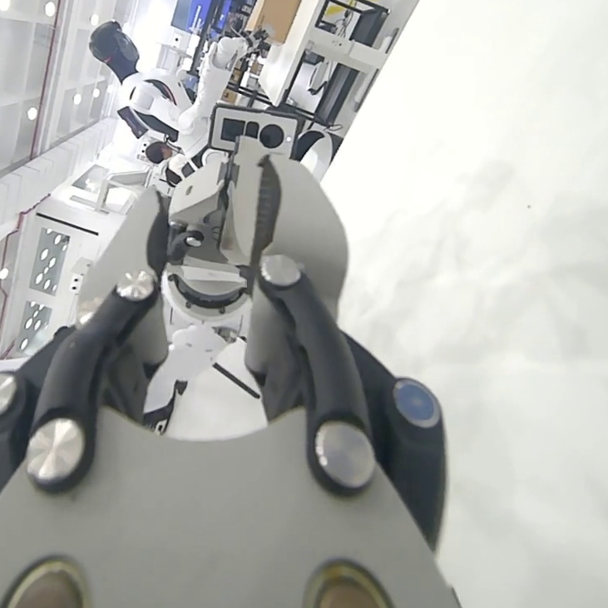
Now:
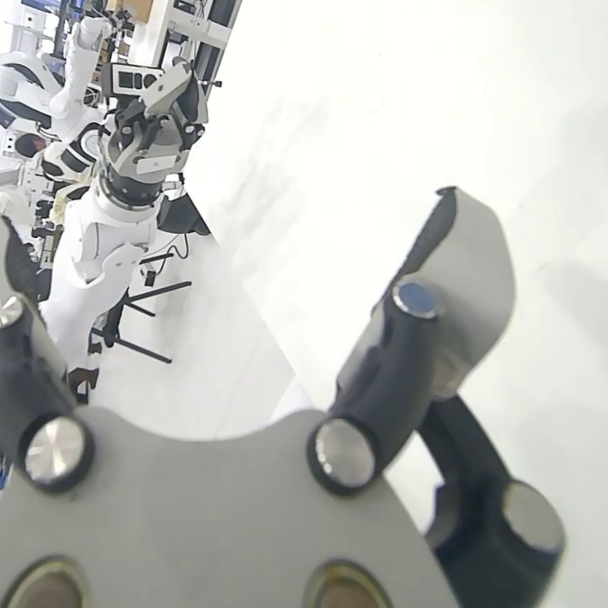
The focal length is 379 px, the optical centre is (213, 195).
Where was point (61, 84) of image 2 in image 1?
[192, 100]
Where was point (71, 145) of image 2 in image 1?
[192, 159]
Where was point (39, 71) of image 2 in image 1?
[174, 88]
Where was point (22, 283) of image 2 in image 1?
on the gripper
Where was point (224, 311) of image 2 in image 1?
hidden
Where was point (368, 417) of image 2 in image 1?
on the gripper
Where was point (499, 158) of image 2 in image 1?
out of view
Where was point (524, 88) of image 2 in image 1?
out of view
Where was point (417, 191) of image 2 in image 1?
out of view
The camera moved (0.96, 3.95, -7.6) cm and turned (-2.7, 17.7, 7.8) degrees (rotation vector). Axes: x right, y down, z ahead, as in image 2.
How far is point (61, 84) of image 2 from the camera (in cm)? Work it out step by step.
In image 1: (192, 100)
Lens distortion: small
Corrected for the turn = (192, 100) rotated by (2.7, -17.7, -7.8) degrees = (52, 85)
Shift in x = 52 - 61 = -9 px, too small to triangulate
Depth by eye ≈ 168.8 cm
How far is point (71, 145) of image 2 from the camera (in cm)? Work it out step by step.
In image 1: (192, 159)
Lens distortion: small
Corrected for the turn = (192, 159) rotated by (2.7, -17.7, -7.8) degrees = (62, 149)
Shift in x = 62 - 71 = -9 px, too small to triangulate
Depth by eye ≈ 193.4 cm
